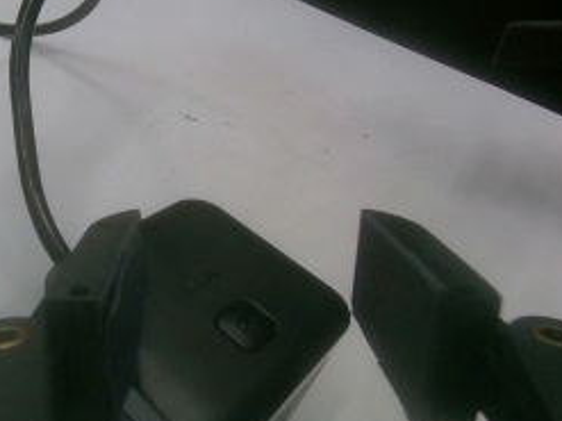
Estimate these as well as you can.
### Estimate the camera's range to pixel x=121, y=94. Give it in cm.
29.3 centimetres

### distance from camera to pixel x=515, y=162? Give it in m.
0.396 metres

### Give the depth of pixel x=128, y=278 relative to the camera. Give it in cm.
8.1 centimetres

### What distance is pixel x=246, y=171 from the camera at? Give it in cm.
27.4 centimetres

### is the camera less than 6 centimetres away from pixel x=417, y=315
no

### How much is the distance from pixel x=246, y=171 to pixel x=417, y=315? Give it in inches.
7.9 inches

